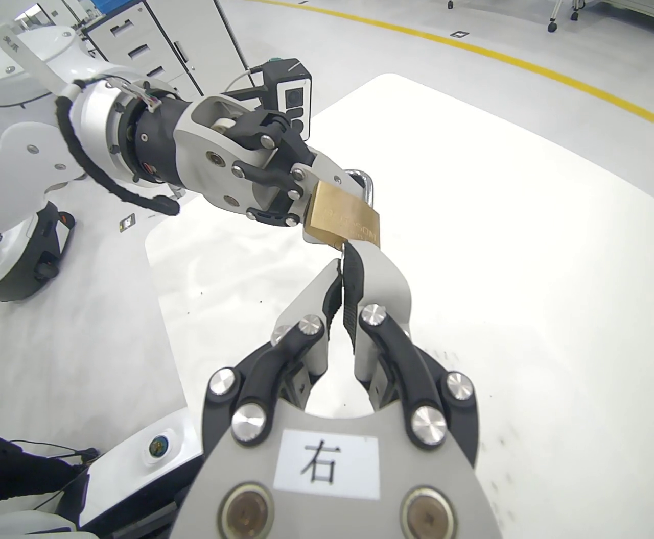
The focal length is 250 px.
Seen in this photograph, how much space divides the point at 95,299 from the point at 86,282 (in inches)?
9.41

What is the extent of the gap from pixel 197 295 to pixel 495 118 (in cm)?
54.6

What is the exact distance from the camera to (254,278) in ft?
1.151

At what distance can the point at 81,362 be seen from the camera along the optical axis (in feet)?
4.154

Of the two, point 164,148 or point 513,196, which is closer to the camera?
point 164,148

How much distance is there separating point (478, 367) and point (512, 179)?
0.250 meters

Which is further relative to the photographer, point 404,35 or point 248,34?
point 248,34

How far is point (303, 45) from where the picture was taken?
253.1 centimetres

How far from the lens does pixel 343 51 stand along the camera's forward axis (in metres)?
2.240

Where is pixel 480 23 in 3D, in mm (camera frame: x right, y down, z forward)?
(1273, -2005, 1962)

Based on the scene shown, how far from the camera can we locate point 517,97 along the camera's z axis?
1.416 meters

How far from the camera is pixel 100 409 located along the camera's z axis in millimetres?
1095

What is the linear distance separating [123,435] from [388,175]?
157.1 centimetres

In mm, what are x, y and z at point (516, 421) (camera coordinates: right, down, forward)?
(161, 148, 201)

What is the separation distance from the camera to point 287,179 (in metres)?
0.152

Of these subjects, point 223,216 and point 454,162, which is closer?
point 454,162

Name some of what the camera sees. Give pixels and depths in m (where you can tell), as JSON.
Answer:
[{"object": "brass padlock", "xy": [344, 219], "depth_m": 0.157}, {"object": "key", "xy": [342, 249]}]

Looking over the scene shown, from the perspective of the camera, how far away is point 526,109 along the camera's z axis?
53.10 inches
